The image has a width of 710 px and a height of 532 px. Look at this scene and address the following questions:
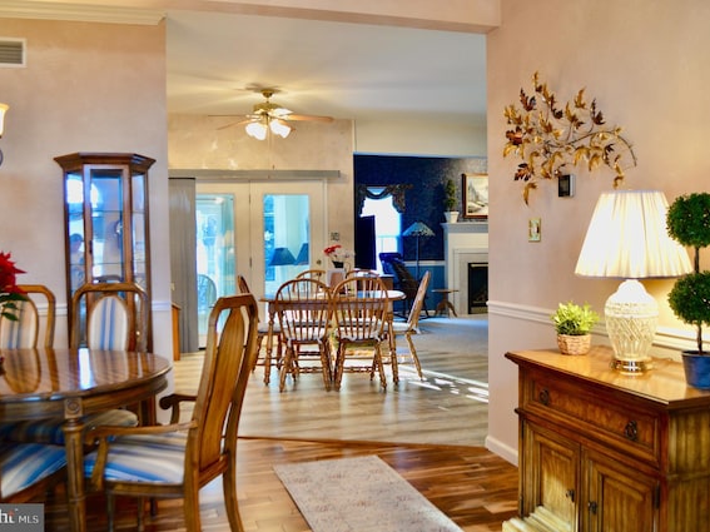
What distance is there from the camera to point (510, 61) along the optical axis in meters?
3.50

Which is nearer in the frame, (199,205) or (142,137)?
(142,137)

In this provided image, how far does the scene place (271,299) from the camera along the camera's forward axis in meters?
5.61

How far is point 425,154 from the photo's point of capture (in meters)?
8.50

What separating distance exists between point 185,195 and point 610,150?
556 centimetres

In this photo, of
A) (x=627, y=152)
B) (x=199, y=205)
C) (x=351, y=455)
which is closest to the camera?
(x=627, y=152)

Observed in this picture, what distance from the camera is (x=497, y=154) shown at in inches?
143

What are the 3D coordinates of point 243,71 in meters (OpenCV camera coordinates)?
(-0.97, -1.69, 5.70)

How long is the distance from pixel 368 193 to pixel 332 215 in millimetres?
2732

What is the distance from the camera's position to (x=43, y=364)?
8.72ft

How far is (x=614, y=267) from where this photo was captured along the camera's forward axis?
2.22 m

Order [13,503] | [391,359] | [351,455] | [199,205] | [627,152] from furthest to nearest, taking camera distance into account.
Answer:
[199,205]
[391,359]
[351,455]
[627,152]
[13,503]

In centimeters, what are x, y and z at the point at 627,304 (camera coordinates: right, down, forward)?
(91, 13, 219)

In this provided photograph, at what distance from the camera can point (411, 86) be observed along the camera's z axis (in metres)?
6.37

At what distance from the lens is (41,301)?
394 cm

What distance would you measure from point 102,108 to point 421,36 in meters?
2.27

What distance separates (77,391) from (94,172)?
2017 millimetres

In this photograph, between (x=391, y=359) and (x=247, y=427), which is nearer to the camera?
(x=247, y=427)

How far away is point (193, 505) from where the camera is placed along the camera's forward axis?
218 cm

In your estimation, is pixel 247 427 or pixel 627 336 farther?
pixel 247 427

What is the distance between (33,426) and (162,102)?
2.16 meters

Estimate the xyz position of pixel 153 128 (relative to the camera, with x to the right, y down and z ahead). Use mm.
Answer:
(-1268, -867, 4119)

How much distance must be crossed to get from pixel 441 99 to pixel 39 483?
18.8 feet
